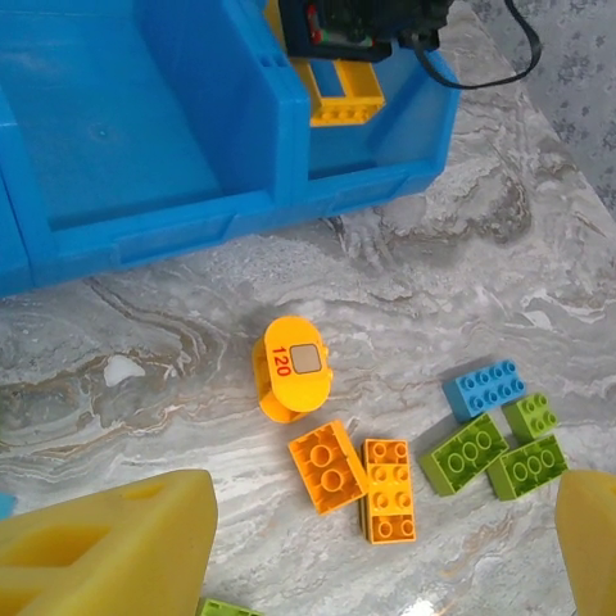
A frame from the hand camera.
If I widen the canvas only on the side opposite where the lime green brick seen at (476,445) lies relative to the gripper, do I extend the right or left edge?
left

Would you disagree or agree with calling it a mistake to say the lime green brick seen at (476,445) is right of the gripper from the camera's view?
disagree

